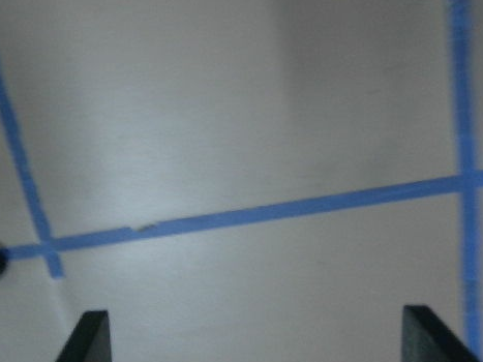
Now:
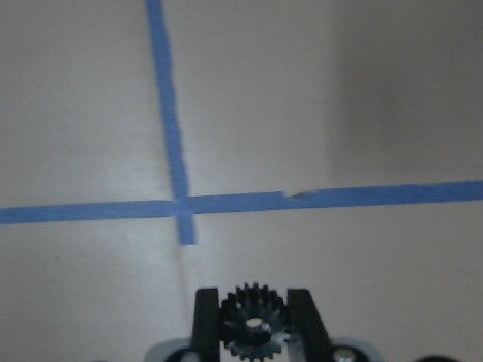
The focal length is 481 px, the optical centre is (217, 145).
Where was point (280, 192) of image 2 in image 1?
[129, 228]
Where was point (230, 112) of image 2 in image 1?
[73, 165]
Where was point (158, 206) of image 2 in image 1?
[26, 249]
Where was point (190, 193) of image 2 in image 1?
[52, 236]
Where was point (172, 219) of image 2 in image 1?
[39, 258]
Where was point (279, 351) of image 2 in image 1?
on the gripper
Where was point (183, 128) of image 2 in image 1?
[36, 182]
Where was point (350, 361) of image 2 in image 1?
on the gripper
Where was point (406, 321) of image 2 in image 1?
[248, 319]
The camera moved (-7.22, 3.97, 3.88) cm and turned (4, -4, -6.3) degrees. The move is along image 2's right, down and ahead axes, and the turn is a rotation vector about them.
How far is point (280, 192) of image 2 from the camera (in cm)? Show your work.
Match in image 1: (129, 228)
Lens distortion: small
Without the rotation = (129, 228) rotated by (-4, 4, 6.3) degrees = (152, 253)
Parallax in x = 152 - 280 = -128 px
Pixels from centre = 152 - 217 = -65 px
Depth = (focal length * move right - pixels from centre * move ahead) / parallax = (481 * (-7.22) - (-65) * 3.88) / (-128) = (-3472.82 - (-252.2)) / (-128) = -3220.62 / (-128) = 25.2 cm
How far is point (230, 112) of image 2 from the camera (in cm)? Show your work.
Match in image 1: (73, 165)
Lens distortion: small
Without the rotation = (73, 165) rotated by (-4, 4, 6.3) degrees = (105, 184)
Parallax in x = 105 - 230 = -125 px
Pixels from centre = 105 - 217 = -112 px
Depth = (focal length * move right - pixels from centre * move ahead) / parallax = (481 * (-7.22) - (-112) * 3.88) / (-125) = (-3472.82 - (-434.56)) / (-125) = -3038.26 / (-125) = 24.3 cm
